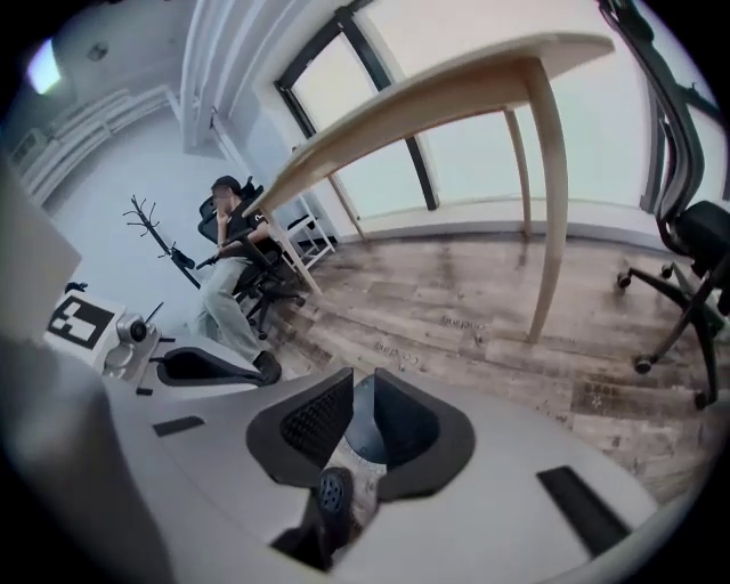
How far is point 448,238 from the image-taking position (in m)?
1.081

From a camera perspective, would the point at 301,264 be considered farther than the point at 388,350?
Yes

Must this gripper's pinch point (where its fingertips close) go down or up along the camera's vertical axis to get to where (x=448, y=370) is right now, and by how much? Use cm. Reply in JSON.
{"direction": "down", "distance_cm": 23.9}

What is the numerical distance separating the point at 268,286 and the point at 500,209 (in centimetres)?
185.0

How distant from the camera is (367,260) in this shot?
1316 millimetres

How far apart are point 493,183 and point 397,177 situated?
0.766 metres

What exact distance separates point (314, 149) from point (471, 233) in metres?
1.057

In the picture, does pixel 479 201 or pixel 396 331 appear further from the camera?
pixel 479 201

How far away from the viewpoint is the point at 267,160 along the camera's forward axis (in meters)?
1.386

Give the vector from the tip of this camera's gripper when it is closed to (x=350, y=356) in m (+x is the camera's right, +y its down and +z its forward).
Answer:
(-0.069, 0.264, 0.652)

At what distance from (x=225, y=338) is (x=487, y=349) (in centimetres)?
114.9

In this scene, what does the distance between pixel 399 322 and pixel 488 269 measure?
52.3cm

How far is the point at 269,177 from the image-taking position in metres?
1.562

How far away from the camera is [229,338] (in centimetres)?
71.4

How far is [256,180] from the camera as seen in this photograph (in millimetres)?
1622

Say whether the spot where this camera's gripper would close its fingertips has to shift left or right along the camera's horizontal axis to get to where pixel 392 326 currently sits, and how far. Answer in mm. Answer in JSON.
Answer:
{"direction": "right", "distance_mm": 126}

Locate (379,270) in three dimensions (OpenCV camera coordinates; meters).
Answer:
(0.081, -0.112, 1.152)

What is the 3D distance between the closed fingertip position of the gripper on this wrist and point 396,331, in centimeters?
68.0

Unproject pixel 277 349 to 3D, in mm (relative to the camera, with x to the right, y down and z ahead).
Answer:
(-576, 401, 1003)

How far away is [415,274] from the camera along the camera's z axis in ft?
3.195

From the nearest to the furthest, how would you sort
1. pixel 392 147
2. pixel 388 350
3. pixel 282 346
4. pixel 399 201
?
1. pixel 388 350
2. pixel 282 346
3. pixel 392 147
4. pixel 399 201

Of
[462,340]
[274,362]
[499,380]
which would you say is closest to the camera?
[499,380]

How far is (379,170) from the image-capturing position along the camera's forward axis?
1355mm

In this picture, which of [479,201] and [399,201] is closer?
[479,201]

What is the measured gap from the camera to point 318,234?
195.9 centimetres

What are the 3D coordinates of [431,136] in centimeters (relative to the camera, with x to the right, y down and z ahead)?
(46.2, -108.6, 95.9)

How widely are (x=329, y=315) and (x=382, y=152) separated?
135.1cm
